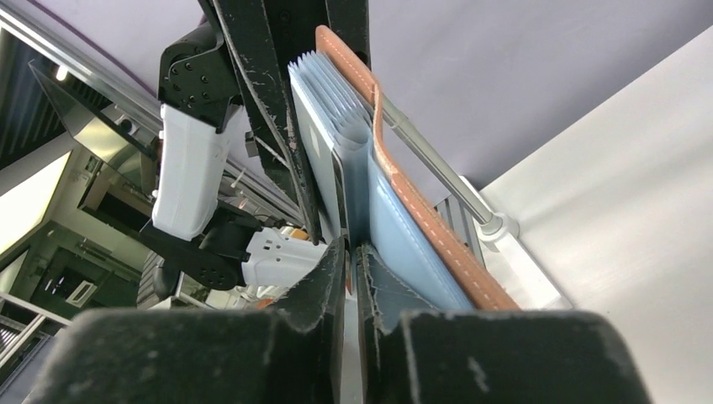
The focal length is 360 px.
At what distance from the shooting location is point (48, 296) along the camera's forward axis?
4052mm

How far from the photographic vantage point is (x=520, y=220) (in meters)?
0.560

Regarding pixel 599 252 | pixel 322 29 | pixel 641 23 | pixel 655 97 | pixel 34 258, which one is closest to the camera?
pixel 322 29

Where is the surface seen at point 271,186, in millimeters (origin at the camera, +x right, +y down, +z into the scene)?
(-174, -35, 763)

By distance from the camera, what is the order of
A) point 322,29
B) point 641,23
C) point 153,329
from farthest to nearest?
point 641,23, point 322,29, point 153,329

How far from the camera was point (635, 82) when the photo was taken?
539 millimetres

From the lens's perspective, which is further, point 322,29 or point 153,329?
point 322,29

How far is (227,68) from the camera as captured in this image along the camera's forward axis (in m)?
0.269

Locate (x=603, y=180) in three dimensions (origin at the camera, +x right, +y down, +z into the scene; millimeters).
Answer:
(333, -30, 484)

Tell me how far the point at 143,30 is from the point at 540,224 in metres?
0.708

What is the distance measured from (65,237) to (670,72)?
5.470 m

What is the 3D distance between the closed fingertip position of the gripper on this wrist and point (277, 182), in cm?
7.9

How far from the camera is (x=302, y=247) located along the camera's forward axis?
0.450 meters

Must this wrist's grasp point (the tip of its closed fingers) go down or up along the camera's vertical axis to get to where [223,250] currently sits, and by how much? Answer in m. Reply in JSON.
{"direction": "down", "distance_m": 0.039}

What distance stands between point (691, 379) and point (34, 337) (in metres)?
3.995

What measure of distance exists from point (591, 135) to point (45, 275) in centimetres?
533.5

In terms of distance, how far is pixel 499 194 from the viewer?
63.6 centimetres

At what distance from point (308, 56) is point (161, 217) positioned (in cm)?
33.2

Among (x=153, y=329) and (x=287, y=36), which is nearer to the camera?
(x=153, y=329)

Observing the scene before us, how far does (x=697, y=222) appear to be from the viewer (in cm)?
36.7

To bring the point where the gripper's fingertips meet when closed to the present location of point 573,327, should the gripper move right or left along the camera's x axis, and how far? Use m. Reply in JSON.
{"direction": "right", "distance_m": 0.022}

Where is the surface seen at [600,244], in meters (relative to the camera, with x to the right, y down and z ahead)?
(0.296, 0.050, 0.434)

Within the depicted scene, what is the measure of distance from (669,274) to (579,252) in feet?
0.317

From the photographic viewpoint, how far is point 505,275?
51.8 cm

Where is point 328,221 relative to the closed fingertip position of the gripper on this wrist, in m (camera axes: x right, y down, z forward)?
(-0.010, -0.009, 0.012)

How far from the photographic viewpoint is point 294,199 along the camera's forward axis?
0.648ft

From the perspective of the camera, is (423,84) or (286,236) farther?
(423,84)
